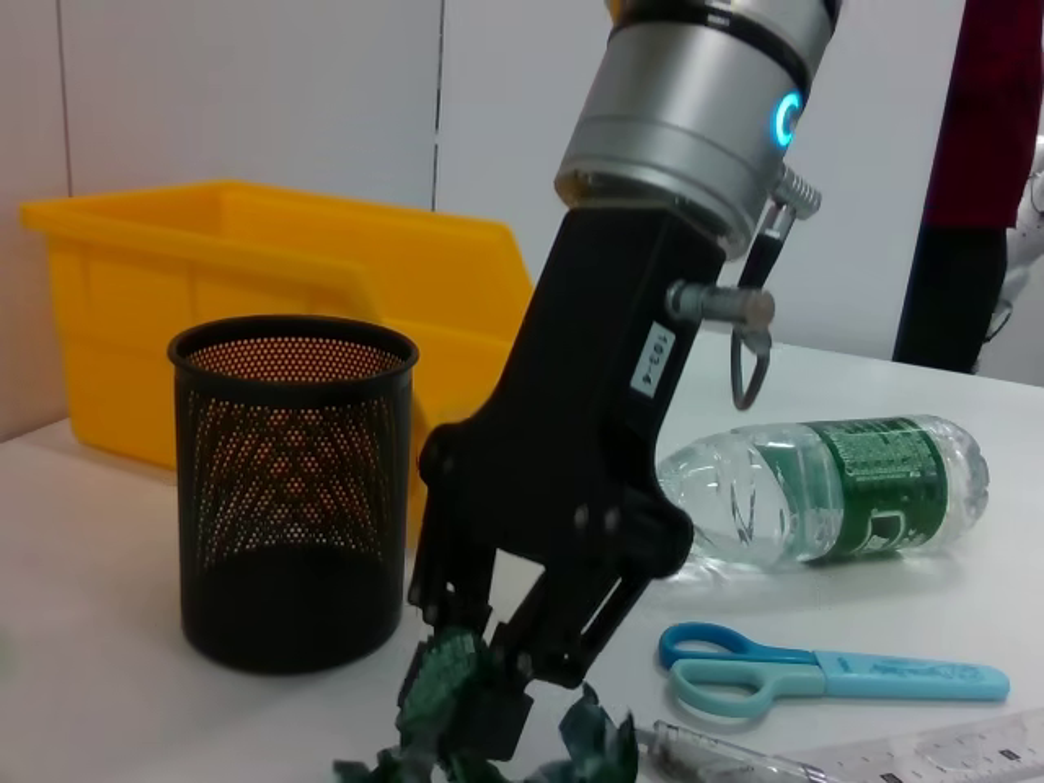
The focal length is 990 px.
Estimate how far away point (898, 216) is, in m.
0.745
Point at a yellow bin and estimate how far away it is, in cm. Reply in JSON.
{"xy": [150, 265], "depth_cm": 42.9}
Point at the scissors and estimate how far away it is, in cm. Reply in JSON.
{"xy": [774, 672], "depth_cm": 33.5}
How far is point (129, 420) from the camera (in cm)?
47.5
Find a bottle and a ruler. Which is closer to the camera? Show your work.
Bottle: pixel (824, 490), depth ≈ 39.9 cm
Ruler: pixel (1002, 749), depth ≈ 31.3 cm
Depths: 31.3 < 39.9
Closer: ruler
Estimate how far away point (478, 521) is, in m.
0.243
